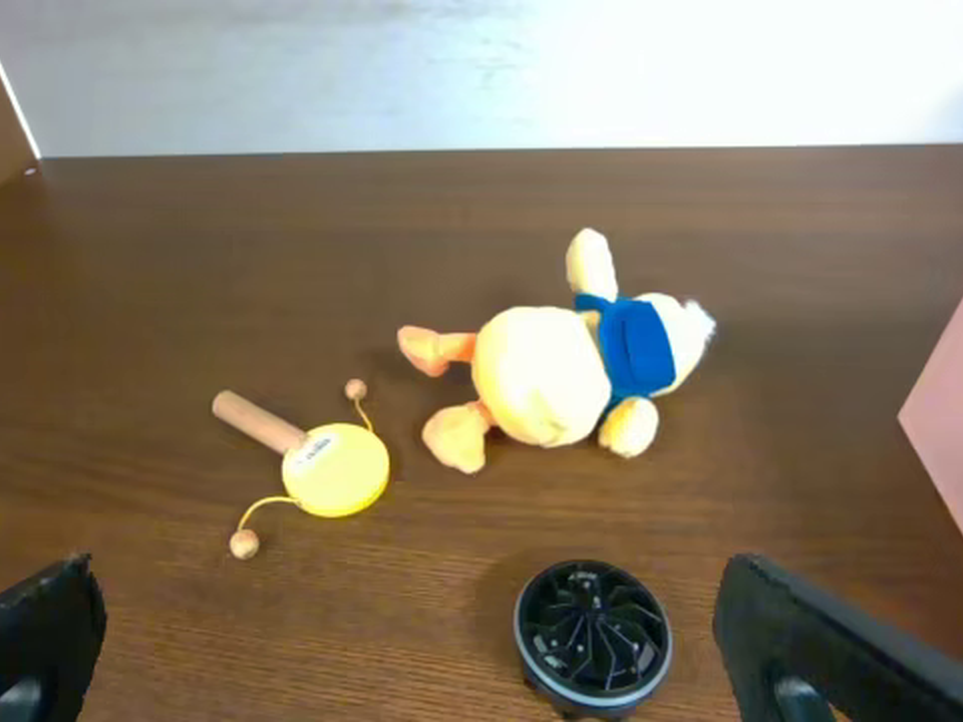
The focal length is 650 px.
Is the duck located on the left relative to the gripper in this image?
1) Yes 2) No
2

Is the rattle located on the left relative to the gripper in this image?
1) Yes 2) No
1

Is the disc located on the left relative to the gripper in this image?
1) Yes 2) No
2

